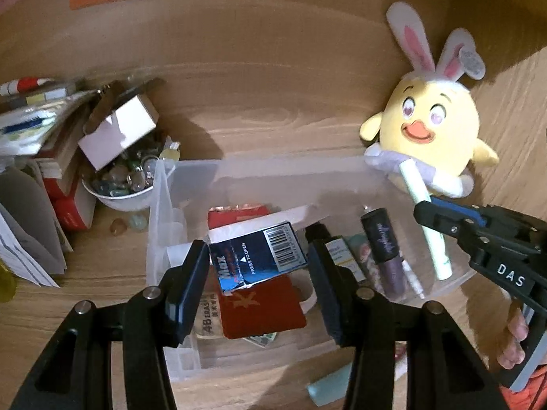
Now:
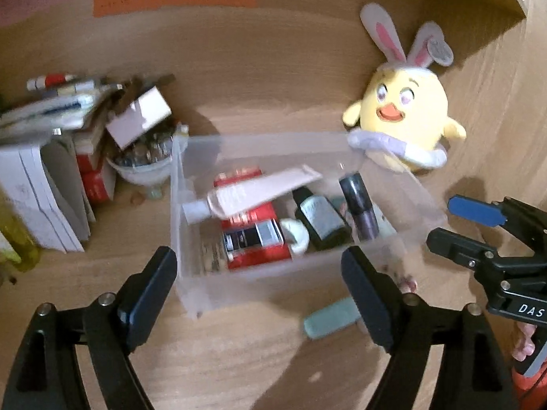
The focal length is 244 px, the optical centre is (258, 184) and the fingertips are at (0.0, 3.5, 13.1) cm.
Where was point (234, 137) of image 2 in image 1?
[232, 162]
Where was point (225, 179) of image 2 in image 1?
[222, 212]
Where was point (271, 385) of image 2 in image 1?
out of view
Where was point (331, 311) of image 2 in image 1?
[340, 375]
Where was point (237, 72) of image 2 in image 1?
[241, 75]
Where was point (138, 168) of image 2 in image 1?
[116, 193]
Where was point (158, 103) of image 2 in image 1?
[139, 116]
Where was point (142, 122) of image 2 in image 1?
[120, 138]
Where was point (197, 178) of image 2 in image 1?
[189, 204]
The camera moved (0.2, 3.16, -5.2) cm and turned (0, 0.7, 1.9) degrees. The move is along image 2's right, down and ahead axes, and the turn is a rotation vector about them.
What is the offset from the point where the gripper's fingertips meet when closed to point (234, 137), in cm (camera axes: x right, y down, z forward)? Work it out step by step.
In image 1: (232, 162)
Lens distortion: small
Corrected for the turn = (232, 162) rotated by (0, -0.7, -1.9) degrees = (228, 163)
Parallax in y = 163 - 137 = 26 px
Pixels from centre = 163 - 184 = -21 px
Depth = (focal length * move down - pixels from centre * move ahead) / parallax = (244 * 3.16 - (-21) * (-5.2)) / 26 = (771.04 - 109.2) / 26 = 661.84 / 26 = 25.5 cm
Right of the camera = (x - centre x) * depth / focal length = (234 - 258) * 25.5 / 244 = -2.5 cm
Down from the camera = (y - centre y) * depth / focal length = (137 - 184) * 25.5 / 244 = -4.9 cm
From the fingertips = (right, down, depth) - fingertips = (-2.5, -4.9, 25.5) - (0.0, 3.5, 13.1) = (-2.5, -8.4, 12.4) cm
Is that point where the fingertips would close? no
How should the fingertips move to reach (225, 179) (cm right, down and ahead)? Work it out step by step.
In image 1: (222, 212)
Lens distortion: small
Corrected for the turn = (222, 212) rotated by (0, -0.7, -1.9) degrees = (220, 213)
Parallax in y = 213 - 179 = 34 px
Pixels from centre = 213 - 184 = 29 px
Depth = (focal length * move down - pixels from centre * move ahead) / parallax = (244 * 3.16 - 29 * (-5.2)) / 34 = (771.04 - (-150.8)) / 34 = 921.84 / 34 = 27.1 cm
Right of the camera = (x - centre x) * depth / focal length = (225 - 258) * 27.1 / 244 = -3.7 cm
Down from the camera = (y - centre y) * depth / focal length = (179 - 184) * 27.1 / 244 = -0.6 cm
From the fingertips = (right, down, depth) - fingertips = (-3.7, -0.6, 27.1) - (0.0, 3.5, 13.1) = (-3.7, -4.1, 14.0) cm
Is that point where the fingertips would close? no
